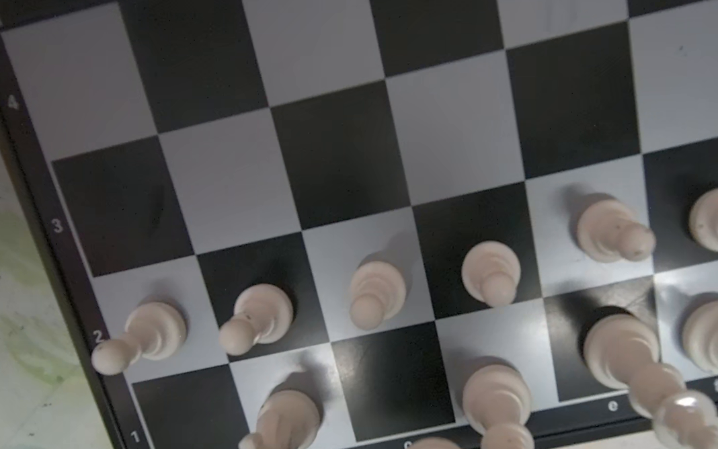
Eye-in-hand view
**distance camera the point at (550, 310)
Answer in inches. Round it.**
5 in

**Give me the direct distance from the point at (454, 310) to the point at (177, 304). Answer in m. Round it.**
0.08 m

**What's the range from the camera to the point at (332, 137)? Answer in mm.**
128 mm

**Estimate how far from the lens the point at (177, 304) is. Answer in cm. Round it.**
14 cm

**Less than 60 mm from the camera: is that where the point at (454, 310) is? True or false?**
false

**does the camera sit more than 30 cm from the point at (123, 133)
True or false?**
false

